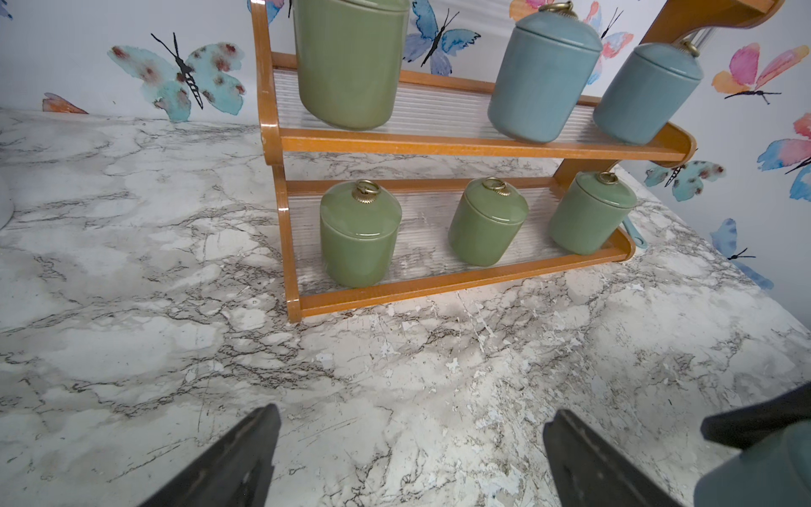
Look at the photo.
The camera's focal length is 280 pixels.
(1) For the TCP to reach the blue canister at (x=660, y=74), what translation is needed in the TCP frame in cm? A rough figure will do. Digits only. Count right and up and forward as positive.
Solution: (+26, +11, +28)
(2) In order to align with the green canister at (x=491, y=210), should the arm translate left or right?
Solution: right
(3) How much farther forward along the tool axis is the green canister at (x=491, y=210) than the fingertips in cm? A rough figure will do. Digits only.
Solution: 23
